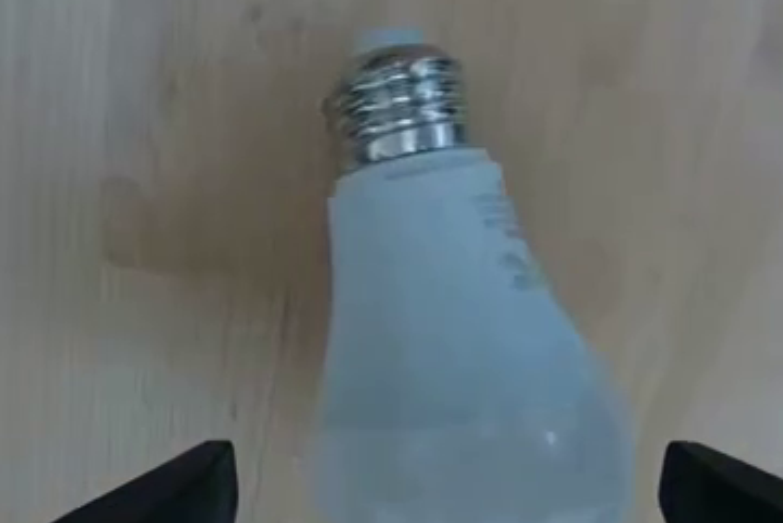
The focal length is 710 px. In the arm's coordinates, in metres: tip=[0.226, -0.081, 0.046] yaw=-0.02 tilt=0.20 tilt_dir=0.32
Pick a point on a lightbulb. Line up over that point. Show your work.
Lightbulb: at (463, 389)
Spot straight below the gripper: (449, 466)
Offset right in the image ≈ 0.002 m
Offset up in the image ≈ 0.012 m
Image right, in the arm's axes = (cos(yaw), sin(yaw)) = (cos(-0.02), sin(-0.02)) = (1.000, -0.020)
Image up, in the arm's axes = (-sin(yaw), cos(yaw)) = (0.020, 1.000)
Move = offset right × image right + offset up × image up = 0.002 × (1.000, -0.020) + 0.012 × (0.020, 1.000) = (0.002, 0.012) m
New position = tip + move = (0.226, -0.081) + (0.002, 0.012) = (0.228, -0.069) m
Length of the move = √(0.002² + 0.012²) = 0.012 m
Lined up before moving (within 0.02 m)? 0.012 < 0.02, so yes
